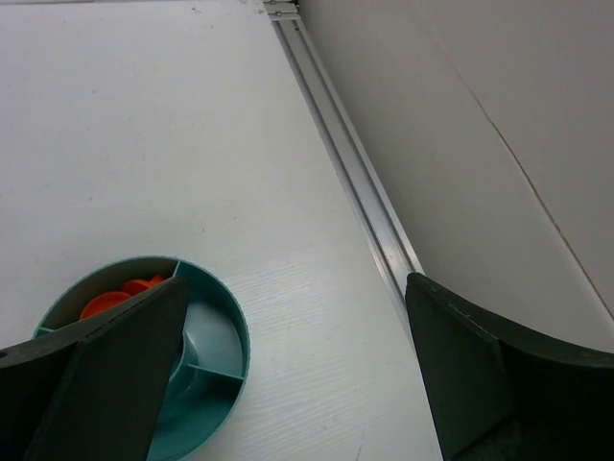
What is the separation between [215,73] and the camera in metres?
0.512

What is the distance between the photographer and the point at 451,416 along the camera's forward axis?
10.3 cm

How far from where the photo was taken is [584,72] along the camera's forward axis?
268mm

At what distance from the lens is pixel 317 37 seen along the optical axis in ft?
1.983

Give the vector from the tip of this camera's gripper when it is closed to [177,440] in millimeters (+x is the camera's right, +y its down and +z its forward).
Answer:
(-95, 140, 139)

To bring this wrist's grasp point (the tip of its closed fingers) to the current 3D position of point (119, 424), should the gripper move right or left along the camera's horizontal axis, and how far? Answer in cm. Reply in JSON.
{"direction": "left", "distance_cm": 4.3}

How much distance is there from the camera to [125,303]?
0.368 feet

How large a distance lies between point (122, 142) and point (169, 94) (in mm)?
93

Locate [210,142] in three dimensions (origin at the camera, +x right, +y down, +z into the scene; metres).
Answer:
(-0.120, -0.111, 0.463)

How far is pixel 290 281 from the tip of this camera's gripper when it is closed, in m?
0.260

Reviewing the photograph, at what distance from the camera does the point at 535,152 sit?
1.039ft

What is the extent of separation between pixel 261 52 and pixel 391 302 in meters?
0.397

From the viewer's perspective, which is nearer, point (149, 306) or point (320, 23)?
point (149, 306)

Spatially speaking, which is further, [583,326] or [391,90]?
[391,90]

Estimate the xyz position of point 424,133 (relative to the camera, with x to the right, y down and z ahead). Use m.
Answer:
(0.134, -0.116, 0.439)

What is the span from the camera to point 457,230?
16.59 inches

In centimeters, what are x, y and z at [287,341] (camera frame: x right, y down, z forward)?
(-2.2, 10.8, 37.9)

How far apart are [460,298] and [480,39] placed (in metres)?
0.322

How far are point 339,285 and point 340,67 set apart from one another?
0.343 meters

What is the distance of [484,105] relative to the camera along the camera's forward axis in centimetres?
35.5

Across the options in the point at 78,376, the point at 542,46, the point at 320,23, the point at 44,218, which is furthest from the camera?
the point at 320,23

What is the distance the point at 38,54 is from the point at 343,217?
0.432 m

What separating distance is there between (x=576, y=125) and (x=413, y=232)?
22.6cm

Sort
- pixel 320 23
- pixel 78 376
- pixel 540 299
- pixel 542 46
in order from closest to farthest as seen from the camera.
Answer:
pixel 78 376 → pixel 542 46 → pixel 540 299 → pixel 320 23

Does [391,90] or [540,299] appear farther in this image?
[391,90]

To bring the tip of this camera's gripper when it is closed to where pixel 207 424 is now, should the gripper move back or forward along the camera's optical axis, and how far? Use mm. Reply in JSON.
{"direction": "forward", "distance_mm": 133}

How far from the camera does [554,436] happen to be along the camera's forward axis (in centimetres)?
6.2
